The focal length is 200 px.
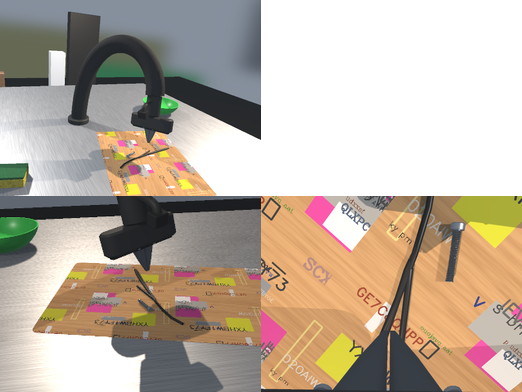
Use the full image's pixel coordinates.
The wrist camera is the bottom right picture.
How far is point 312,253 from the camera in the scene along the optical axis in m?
0.151

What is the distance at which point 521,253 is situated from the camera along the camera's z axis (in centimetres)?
13.4

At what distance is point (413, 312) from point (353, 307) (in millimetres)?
47

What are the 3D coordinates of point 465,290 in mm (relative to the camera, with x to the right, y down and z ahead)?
(53, -2, 143)

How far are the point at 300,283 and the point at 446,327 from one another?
119 mm

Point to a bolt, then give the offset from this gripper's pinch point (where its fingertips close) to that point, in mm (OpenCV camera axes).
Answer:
(454,248), offset (43, -52, 26)

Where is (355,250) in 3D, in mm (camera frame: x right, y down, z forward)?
(-26, -32, 147)

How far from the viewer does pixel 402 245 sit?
14.3cm

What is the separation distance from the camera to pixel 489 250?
0.447 feet

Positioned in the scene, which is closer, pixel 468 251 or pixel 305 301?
pixel 468 251

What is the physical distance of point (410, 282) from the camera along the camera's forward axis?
5.61 inches

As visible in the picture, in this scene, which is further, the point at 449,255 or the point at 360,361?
the point at 449,255

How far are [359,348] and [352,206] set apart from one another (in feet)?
0.355

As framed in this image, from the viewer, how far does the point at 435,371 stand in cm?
15.7

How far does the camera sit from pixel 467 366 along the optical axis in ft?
0.502

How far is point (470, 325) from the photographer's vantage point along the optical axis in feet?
0.482

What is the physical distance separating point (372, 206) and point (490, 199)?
7.9 cm

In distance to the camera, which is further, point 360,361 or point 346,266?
point 346,266
